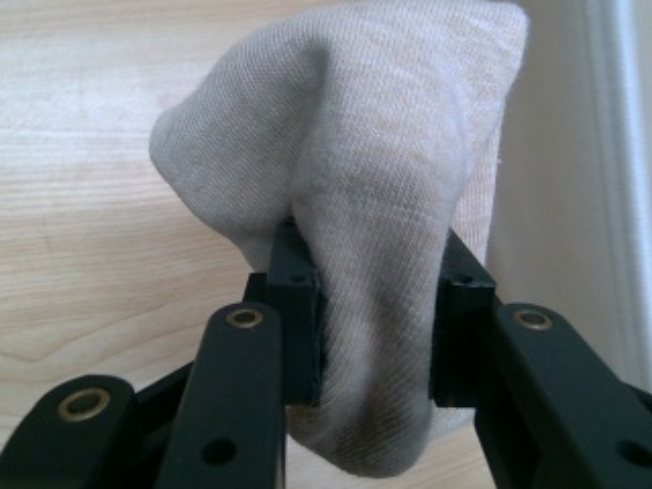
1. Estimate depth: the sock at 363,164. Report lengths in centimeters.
7.8
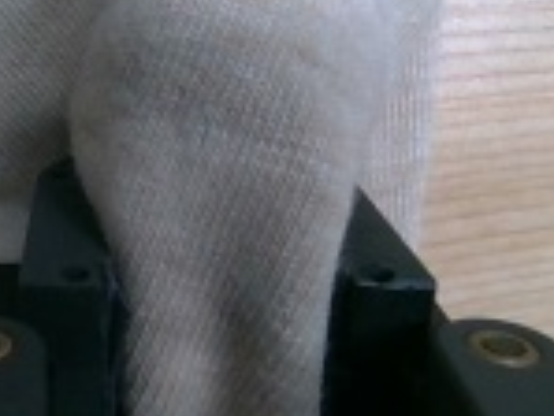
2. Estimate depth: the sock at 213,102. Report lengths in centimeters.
7.8
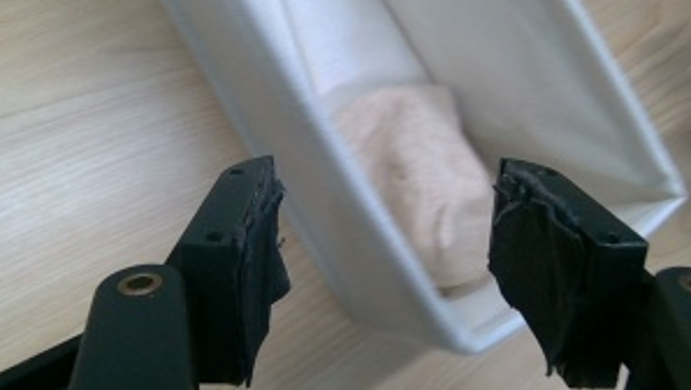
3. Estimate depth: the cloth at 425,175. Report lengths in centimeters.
20.7
